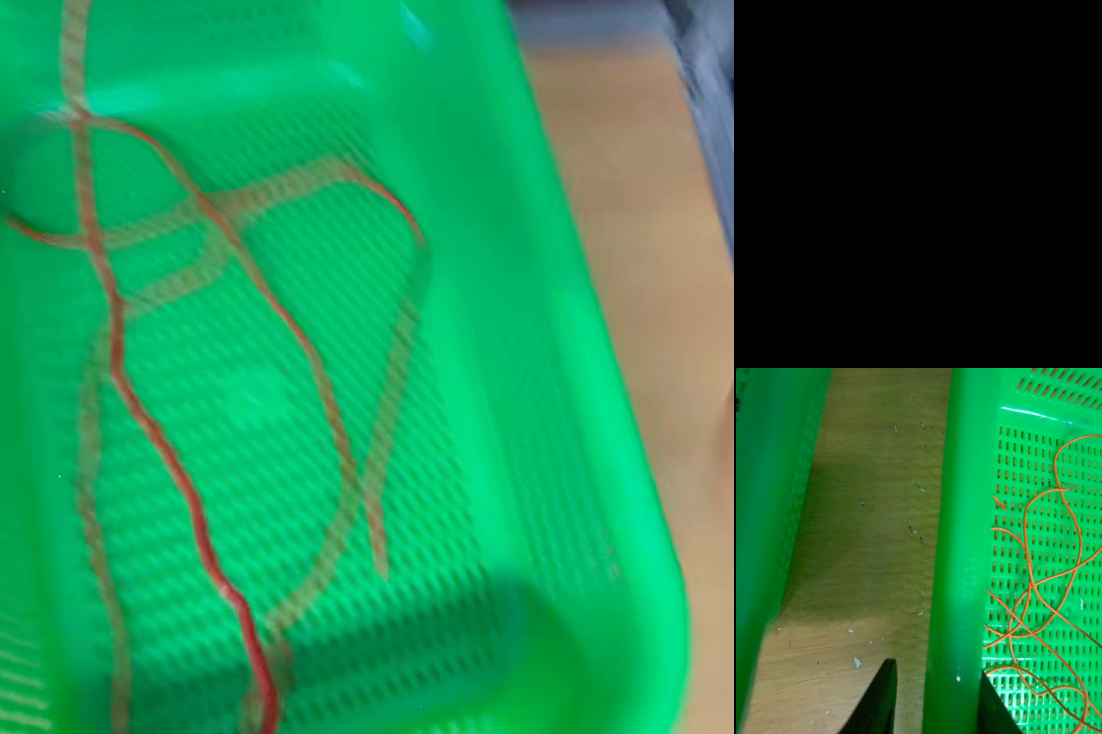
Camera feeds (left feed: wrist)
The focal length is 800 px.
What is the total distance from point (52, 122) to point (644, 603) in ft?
1.112

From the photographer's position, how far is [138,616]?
1.121 ft

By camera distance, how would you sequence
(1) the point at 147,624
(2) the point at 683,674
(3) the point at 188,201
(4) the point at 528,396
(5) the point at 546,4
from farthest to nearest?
(5) the point at 546,4 → (3) the point at 188,201 → (1) the point at 147,624 → (4) the point at 528,396 → (2) the point at 683,674

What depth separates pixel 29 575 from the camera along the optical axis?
334 millimetres

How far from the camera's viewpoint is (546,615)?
12.86 inches

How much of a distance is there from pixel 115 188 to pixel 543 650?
0.924 feet

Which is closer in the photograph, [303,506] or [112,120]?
[303,506]

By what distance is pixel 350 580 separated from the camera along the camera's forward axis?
34.8cm

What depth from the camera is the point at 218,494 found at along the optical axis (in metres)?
0.358

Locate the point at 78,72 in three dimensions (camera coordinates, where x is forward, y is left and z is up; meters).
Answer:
(0.401, 0.131, 0.128)

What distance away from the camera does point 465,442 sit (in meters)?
0.366

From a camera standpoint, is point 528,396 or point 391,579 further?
point 391,579

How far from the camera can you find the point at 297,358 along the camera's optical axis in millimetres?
378

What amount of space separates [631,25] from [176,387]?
0.329 m

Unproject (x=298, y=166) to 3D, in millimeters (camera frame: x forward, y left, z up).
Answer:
(408, 30, 92)

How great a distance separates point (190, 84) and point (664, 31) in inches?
10.89

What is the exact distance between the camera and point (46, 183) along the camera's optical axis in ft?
1.307

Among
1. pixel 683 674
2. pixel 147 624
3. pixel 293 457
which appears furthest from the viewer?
pixel 293 457

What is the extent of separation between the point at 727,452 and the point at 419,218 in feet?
0.619

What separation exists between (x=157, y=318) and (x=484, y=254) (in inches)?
6.08

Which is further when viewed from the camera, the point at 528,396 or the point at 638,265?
the point at 638,265

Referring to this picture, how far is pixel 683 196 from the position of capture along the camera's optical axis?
41.5 cm

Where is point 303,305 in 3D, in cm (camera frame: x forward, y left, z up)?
(38.6, 2.7, 2.6)
